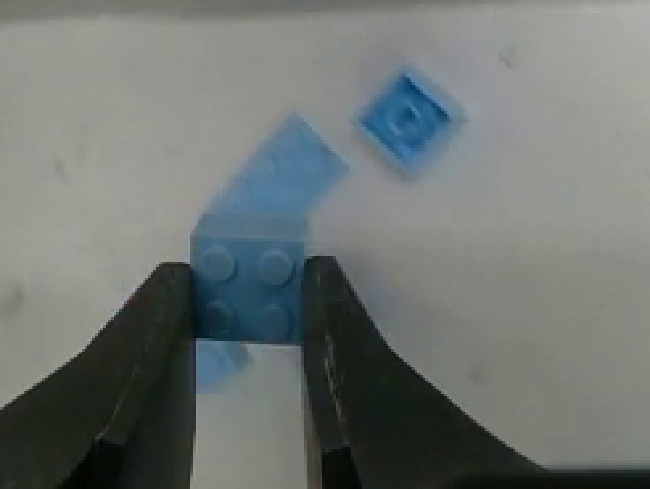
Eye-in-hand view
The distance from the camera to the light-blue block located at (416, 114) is twenty centimetres.
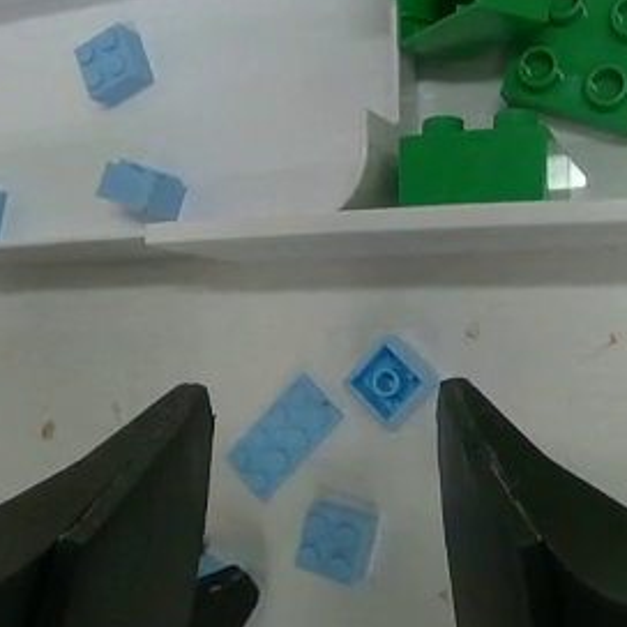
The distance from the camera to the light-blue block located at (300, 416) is twenty-three centimetres.
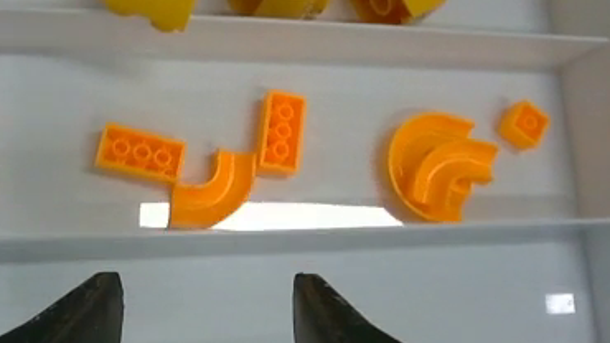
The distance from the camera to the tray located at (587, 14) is twenty-nine centimetres.
